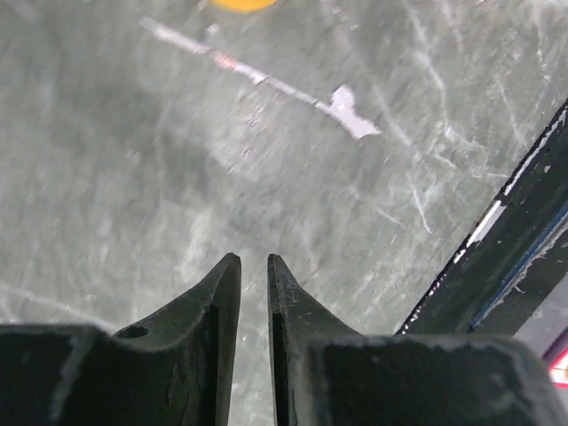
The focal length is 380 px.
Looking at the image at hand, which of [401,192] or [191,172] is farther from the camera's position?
[401,192]

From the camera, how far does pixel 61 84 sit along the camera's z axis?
0.135 m

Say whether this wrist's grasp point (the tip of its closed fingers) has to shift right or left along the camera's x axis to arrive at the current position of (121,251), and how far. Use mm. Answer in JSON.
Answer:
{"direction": "left", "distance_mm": 64}

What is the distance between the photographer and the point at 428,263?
0.827 feet

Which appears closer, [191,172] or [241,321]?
[191,172]

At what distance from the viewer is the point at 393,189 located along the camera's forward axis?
0.211 meters

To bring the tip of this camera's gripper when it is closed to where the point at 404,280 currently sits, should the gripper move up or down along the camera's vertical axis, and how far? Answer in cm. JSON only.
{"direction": "down", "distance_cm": 2.6}

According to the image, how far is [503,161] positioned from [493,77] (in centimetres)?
5.5

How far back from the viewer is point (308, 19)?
6.01 inches

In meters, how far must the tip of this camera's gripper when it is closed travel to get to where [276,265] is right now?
0.023

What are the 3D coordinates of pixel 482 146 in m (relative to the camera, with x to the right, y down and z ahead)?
(0.111, -0.037, 0.218)

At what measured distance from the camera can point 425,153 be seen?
20.6 cm

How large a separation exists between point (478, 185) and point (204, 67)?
17.3cm

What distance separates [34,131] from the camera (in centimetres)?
13.9

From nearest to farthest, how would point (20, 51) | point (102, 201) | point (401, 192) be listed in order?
1. point (20, 51)
2. point (102, 201)
3. point (401, 192)

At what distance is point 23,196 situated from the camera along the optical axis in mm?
149

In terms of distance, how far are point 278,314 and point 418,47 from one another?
0.144 meters

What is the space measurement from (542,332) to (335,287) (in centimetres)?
22.9

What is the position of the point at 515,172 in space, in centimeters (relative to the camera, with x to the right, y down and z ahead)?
(14.0, -2.4, 23.6)

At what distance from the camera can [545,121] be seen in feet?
0.734

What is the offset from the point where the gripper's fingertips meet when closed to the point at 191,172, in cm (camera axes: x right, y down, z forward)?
(-2.9, -3.6, 1.9)

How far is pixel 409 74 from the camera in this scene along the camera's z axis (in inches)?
7.07

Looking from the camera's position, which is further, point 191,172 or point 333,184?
point 333,184

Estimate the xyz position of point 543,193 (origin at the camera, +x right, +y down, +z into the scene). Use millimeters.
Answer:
(168, -12, 252)

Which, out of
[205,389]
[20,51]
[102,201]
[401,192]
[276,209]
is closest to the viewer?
[205,389]

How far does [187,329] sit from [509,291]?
0.286 meters
